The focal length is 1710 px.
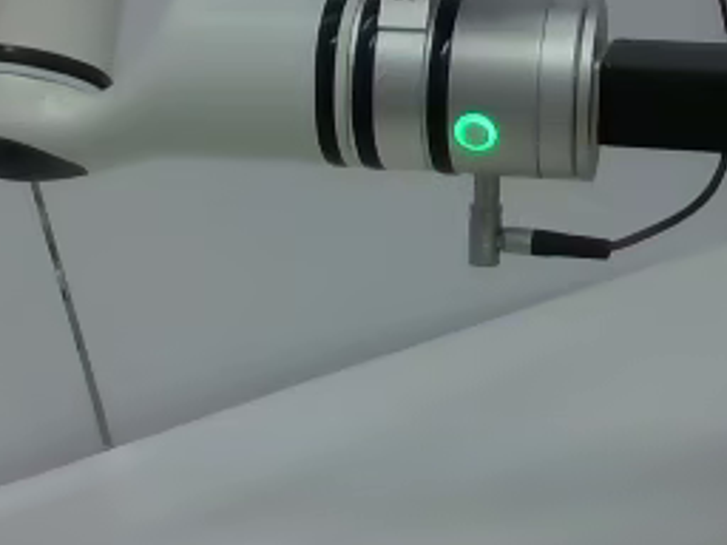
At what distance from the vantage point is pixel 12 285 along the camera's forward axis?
0.881 metres

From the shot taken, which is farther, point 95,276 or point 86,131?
point 95,276

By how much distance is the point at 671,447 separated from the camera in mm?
709

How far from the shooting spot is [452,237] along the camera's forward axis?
951 millimetres

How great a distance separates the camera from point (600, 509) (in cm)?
66.4

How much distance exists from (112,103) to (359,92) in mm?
82

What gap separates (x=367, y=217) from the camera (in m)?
0.935

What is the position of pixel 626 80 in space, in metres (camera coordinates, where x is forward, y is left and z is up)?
(0.506, -0.078, 0.057)

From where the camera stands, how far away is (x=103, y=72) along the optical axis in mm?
555

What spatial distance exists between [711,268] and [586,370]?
0.158 metres

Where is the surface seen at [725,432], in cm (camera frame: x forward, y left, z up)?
(71.3, -15.0, -6.6)

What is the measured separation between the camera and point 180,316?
0.911 metres

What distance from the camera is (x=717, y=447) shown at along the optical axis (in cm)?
69.7

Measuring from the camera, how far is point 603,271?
3.232 ft

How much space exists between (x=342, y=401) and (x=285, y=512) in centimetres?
14.3

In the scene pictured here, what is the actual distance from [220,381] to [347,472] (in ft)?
0.551

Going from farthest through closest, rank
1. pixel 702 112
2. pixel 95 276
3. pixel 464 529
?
pixel 95 276 > pixel 464 529 > pixel 702 112

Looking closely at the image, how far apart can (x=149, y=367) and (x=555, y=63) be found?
0.453m

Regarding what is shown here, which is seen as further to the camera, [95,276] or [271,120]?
[95,276]

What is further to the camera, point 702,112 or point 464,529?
point 464,529

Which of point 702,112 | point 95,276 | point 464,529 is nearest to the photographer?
point 702,112

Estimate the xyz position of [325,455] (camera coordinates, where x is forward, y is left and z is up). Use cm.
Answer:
(80.2, 1.8, -8.5)

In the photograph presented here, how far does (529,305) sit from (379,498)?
0.265 m
